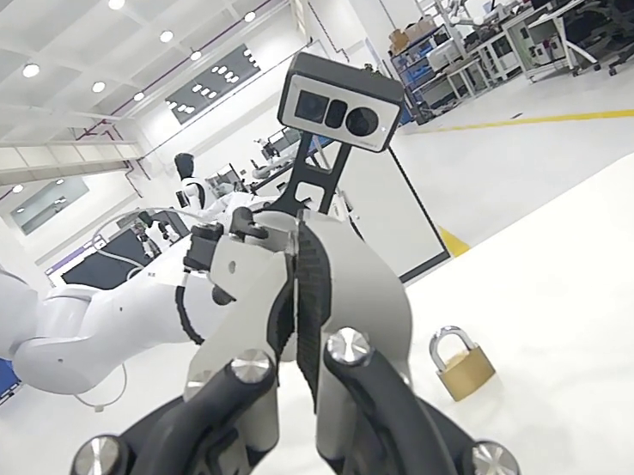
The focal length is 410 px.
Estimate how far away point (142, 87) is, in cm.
677.1
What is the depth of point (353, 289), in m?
0.097
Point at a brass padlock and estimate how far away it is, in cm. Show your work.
Position in the image: (466, 373)
Endpoints: (438, 373), (478, 345)
Apparent span = sqrt((478 - 438)^2 + (373 - 345)^2) = 49 px
Actual span: about 4.3 cm
Distance from the camera = focal length * actual span / apparent span = 410 * 4.3 / 49 = 36.0 cm
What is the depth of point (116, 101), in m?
6.812
